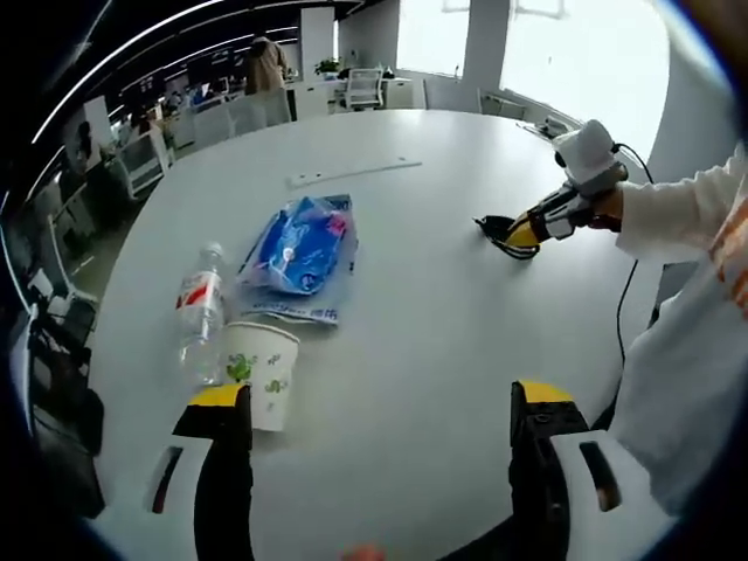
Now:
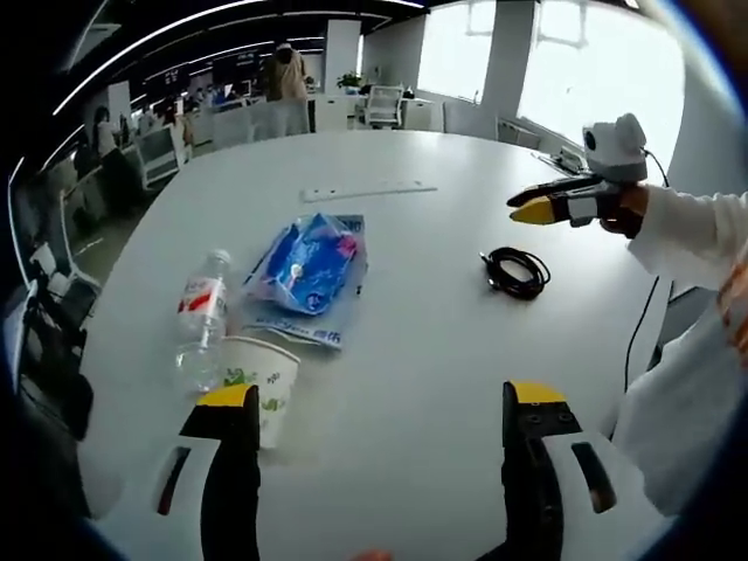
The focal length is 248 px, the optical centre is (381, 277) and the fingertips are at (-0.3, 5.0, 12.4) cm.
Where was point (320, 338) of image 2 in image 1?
[317, 316]
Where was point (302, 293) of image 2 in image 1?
[295, 275]
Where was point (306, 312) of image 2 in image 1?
[301, 293]
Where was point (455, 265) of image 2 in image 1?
[446, 234]
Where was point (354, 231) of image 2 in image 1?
[342, 210]
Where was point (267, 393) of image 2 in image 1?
[268, 375]
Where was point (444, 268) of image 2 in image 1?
[435, 238]
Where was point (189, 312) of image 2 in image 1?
[188, 307]
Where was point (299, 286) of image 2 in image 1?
[293, 269]
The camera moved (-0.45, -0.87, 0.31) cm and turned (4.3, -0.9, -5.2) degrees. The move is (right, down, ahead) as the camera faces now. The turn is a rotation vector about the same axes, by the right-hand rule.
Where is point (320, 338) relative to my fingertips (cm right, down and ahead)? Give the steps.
In image 1: (317, 316)
Lens distortion: small
Without the rotation = (317, 316) rotated by (-4.3, 0.9, 5.2) degrees = (316, 329)
Parallax in y = 329 - 338 = -9 px, too small to triangulate
Depth ≈ 23.0 cm
Right of the camera ≈ -5.9 cm
Down from the camera ≈ 5.9 cm
Offset = (right, down, depth) - fingertips = (-5.9, 5.9, 23.0) - (-0.3, 5.0, 12.4) = (-5.6, 0.9, 10.6) cm
Between the fingers? no
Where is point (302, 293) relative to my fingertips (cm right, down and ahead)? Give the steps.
In image 1: (295, 275)
Lens distortion: small
Without the rotation = (295, 275) rotated by (-4.3, 0.9, 5.2) degrees = (299, 286)
Parallax in y = 286 - 293 = -7 px, too small to triangulate
Depth ≈ 25.6 cm
Right of the camera ≈ -8.5 cm
Down from the camera ≈ 1.8 cm
Offset = (right, down, depth) - fingertips = (-8.5, 1.8, 25.6) - (-0.3, 5.0, 12.4) = (-8.2, -3.2, 13.2) cm
Between the fingers? no
